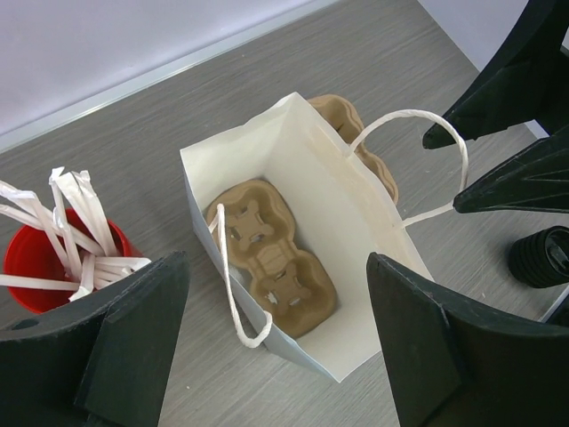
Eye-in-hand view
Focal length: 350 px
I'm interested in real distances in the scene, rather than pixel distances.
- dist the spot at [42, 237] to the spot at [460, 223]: 62.5 centimeters
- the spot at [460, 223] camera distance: 62.2 centimeters
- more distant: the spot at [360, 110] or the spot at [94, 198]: the spot at [360, 110]
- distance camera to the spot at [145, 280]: 10.5 centimeters
